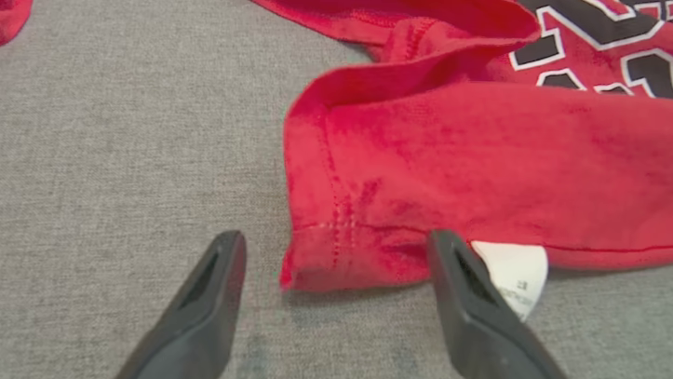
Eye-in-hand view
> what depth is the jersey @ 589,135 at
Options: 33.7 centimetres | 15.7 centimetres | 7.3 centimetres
15.7 centimetres
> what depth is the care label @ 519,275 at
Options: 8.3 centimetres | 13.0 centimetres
13.0 centimetres
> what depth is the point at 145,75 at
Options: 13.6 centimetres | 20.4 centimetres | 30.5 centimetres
20.4 centimetres
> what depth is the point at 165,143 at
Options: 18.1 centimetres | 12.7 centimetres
18.1 centimetres
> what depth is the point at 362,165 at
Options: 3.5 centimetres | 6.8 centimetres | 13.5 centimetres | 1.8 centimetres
13.5 centimetres
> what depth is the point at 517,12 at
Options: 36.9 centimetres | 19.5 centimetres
19.5 centimetres
